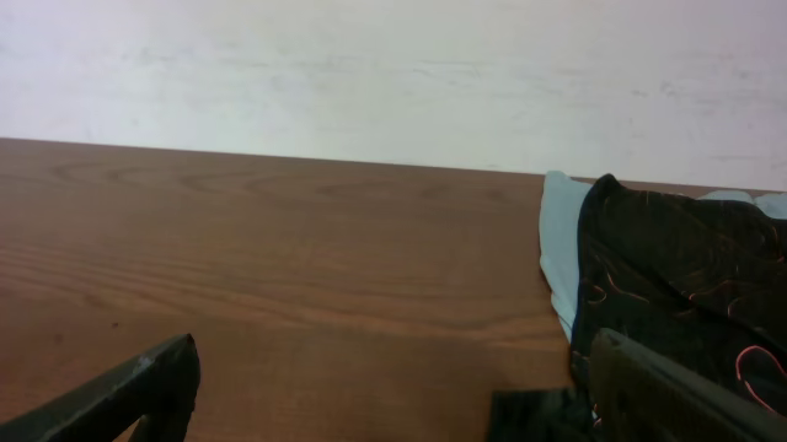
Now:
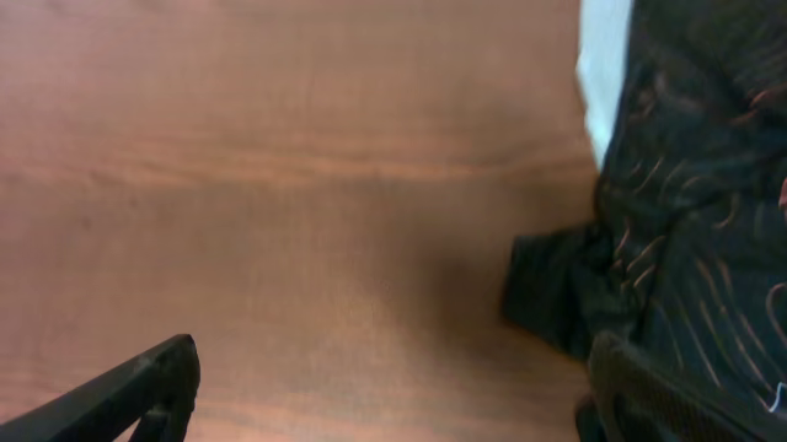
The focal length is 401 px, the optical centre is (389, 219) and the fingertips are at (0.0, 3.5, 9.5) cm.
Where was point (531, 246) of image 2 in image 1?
[510, 401]
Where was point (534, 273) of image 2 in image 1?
[514, 427]
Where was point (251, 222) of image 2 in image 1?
[231, 354]
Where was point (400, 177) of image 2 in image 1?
[383, 331]
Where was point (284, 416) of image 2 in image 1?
out of view
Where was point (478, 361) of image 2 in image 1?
out of view
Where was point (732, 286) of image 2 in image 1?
out of view
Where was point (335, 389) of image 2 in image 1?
out of view
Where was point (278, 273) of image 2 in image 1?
[247, 404]
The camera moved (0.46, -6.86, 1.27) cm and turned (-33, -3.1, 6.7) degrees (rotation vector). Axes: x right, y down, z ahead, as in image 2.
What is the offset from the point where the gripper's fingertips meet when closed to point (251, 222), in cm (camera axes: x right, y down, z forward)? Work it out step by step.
In image 1: (231, 354)
Lens distortion: small
Corrected for the turn = (231, 354) rotated by (33, 3.1, -6.7) degrees = (263, 132)
Disparity in y = 132 - 222 = -90 px
Pixels from centre = 132 - 219 = -87 px
Depth = (focal length * move down - pixels from centre * move ahead) / disparity = (401 * (-6.86) - (-87) * 1.27) / (-90) = (-2750.86 - (-110.49)) / (-90) = -2640.37 / (-90) = 29.3 cm
Right of the camera = (x - centre x) * depth / focal length = (251 - 389) * 29.3 / 401 = -10.1 cm
Down from the camera = (y - centre y) * depth / focal length = (222 - 219) * 29.3 / 401 = 0.2 cm
Offset = (right, down, depth) - fingertips = (-10.1, 0.2, 29.3) - (0.0, 3.5, 9.5) = (-10.1, -3.3, 19.8) cm
Between the fingers? no
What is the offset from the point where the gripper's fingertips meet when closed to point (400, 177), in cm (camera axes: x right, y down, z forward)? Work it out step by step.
In image 1: (383, 331)
Lens distortion: small
Corrected for the turn = (383, 331) rotated by (33, 3.1, -6.7) degrees = (405, 92)
Disparity in y = 92 - 177 = -85 px
Pixels from centre = 92 - 219 = -127 px
Depth = (focal length * move down - pixels from centre * move ahead) / disparity = (401 * (-6.86) - (-127) * 1.27) / (-85) = (-2750.86 - (-161.29)) / (-85) = -2589.57 / (-85) = 30.5 cm
Right of the camera = (x - centre x) * depth / focal length = (400 - 389) * 30.5 / 401 = 0.8 cm
Down from the camera = (y - centre y) * depth / focal length = (177 - 219) * 30.5 / 401 = -3.2 cm
Offset = (right, down, depth) - fingertips = (0.8, -3.2, 30.5) - (0.0, 3.5, 9.5) = (0.8, -6.7, 21.0) cm
Between the fingers? no
